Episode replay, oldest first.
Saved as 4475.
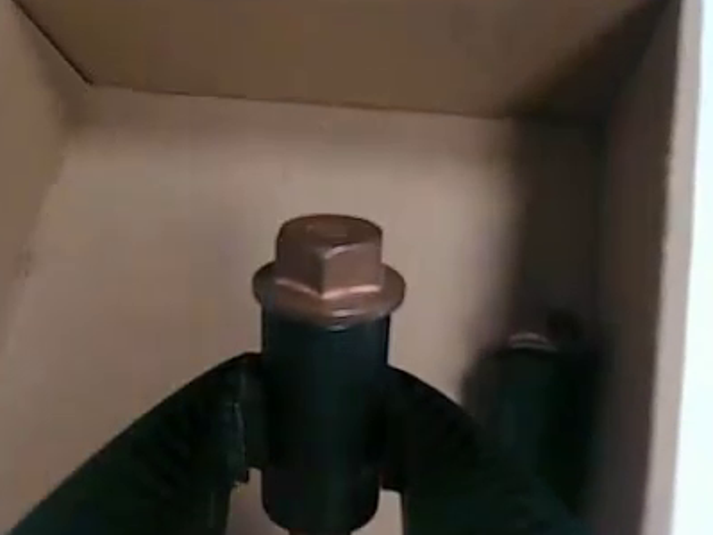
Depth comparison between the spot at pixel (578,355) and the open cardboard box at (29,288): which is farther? the open cardboard box at (29,288)
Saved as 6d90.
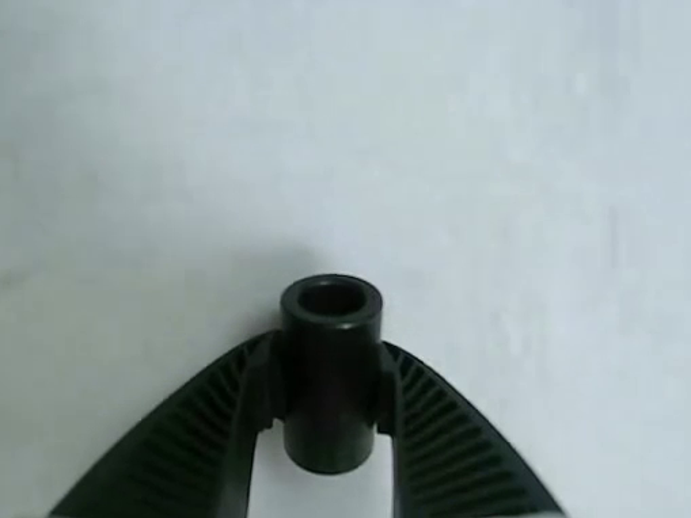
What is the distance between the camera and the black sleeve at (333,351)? 111mm
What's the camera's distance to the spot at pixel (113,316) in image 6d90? 127mm
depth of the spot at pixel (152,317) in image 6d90 127mm
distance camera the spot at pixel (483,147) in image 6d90 125mm
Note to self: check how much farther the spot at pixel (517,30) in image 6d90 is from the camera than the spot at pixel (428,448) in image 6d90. 28mm
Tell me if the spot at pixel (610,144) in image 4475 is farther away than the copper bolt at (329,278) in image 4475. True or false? true
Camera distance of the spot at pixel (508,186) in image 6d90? 125mm
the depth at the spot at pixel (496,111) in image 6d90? 124mm
